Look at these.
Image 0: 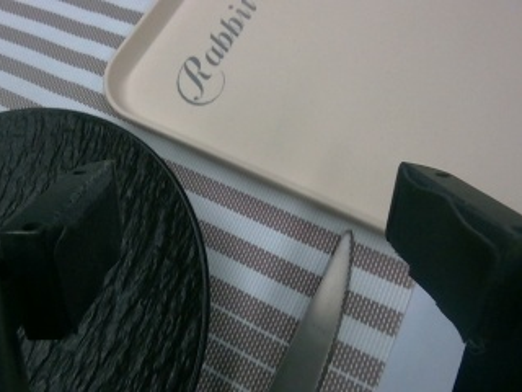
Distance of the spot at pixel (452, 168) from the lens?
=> 187 millimeters
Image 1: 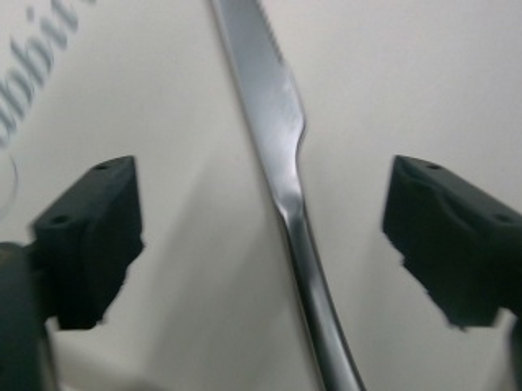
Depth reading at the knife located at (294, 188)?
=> 137 millimeters
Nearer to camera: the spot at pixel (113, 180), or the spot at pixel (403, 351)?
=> The spot at pixel (113, 180)
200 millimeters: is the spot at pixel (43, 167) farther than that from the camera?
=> No
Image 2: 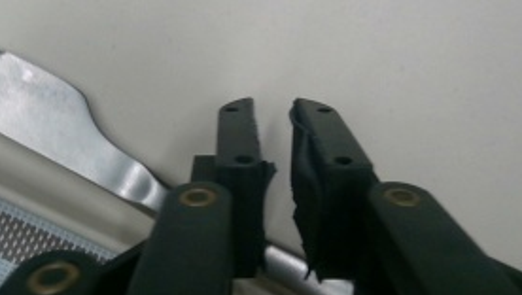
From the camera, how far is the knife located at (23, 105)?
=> 114 millimeters
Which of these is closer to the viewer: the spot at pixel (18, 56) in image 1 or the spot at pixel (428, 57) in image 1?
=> The spot at pixel (18, 56) in image 1
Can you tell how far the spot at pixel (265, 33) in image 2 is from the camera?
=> 127 millimeters
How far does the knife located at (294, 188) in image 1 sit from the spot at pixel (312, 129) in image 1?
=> 24 millimeters
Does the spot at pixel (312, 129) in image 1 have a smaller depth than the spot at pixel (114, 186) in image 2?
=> No
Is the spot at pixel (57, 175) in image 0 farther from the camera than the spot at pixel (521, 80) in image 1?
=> Yes
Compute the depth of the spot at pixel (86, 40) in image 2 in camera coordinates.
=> 118 millimeters
